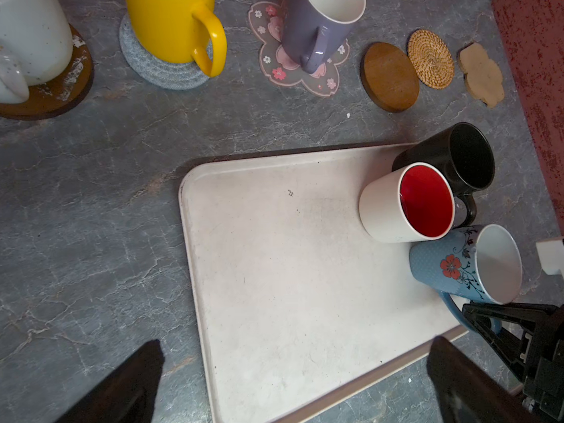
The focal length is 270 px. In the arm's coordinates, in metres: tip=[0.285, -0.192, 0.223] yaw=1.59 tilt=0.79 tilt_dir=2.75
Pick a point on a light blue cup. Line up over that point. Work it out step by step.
Light blue cup: at (451, 269)
Where the gripper would land: (220, 298)
Offset right in the image: about 0.250 m
Offset up in the image: about 0.027 m
Image right, in the arm's axes = (cos(yaw), sin(yaw)) = (cos(1.59), sin(1.59)) = (-0.019, 1.000)
Image up, in the arm's axes = (-sin(yaw), cos(yaw)) = (-1.000, -0.019)
Move = offset right * image right + offset up * image up = 0.250 * (-0.019, 1.000) + 0.027 * (-1.000, -0.019) = (-0.032, 0.249) m
Target = tip + move = (0.285, -0.192) + (-0.032, 0.249) = (0.253, 0.057) m
Distance to move = sqrt((-0.032)^2 + 0.249^2) = 0.251 m
Lined up before the move (within 0.02 m)? 0.251 >= 0.02, so no
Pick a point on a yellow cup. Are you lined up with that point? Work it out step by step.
Yellow cup: at (167, 11)
Where the gripper would land: (220, 298)
Offset right in the image: about -0.071 m
Offset up in the image: about 0.234 m
Image right, in the arm's axes = (cos(yaw), sin(yaw)) = (cos(1.59), sin(1.59)) = (-0.019, 1.000)
Image up, in the arm's axes = (-sin(yaw), cos(yaw)) = (-1.000, -0.019)
Move = offset right * image right + offset up * image up = -0.071 * (-0.019, 1.000) + 0.234 * (-1.000, -0.019) = (-0.233, -0.075) m
Target = tip + move = (0.285, -0.192) + (-0.233, -0.075) = (0.052, -0.267) m
Distance to move = sqrt((-0.233)^2 + (-0.075)^2) = 0.245 m
Lined up (within 0.02 m)? 0.245 >= 0.02, so no
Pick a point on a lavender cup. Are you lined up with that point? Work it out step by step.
Lavender cup: at (318, 27)
Where the gripper would land: (220, 298)
Offset right in the image: about 0.082 m
Offset up in the image: about 0.279 m
Image right, in the arm's axes = (cos(yaw), sin(yaw)) = (cos(1.59), sin(1.59)) = (-0.019, 1.000)
Image up, in the arm's axes = (-sin(yaw), cos(yaw)) = (-1.000, -0.019)
Move = offset right * image right + offset up * image up = 0.082 * (-0.019, 1.000) + 0.279 * (-1.000, -0.019) = (-0.281, 0.077) m
Target = tip + move = (0.285, -0.192) + (-0.281, 0.077) = (0.004, -0.115) m
Distance to move = sqrt((-0.281)^2 + 0.077^2) = 0.291 m
Lined up (within 0.02 m)? 0.291 >= 0.02, so no
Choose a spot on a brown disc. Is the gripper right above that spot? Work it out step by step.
Brown disc: at (390, 75)
Where the gripper would land: (220, 298)
Offset right in the image: about 0.243 m
Offset up in the image: about 0.309 m
Image right, in the arm's axes = (cos(yaw), sin(yaw)) = (cos(1.59), sin(1.59)) = (-0.019, 1.000)
Image up, in the arm's axes = (-sin(yaw), cos(yaw)) = (-1.000, -0.019)
Move = offset right * image right + offset up * image up = 0.243 * (-0.019, 1.000) + 0.309 * (-1.000, -0.019) = (-0.314, 0.237) m
Target = tip + move = (0.285, -0.192) + (-0.314, 0.237) = (-0.029, 0.045) m
Distance to move = sqrt((-0.314)^2 + 0.237^2) = 0.393 m
Lined up (within 0.02 m)? 0.393 >= 0.02, so no
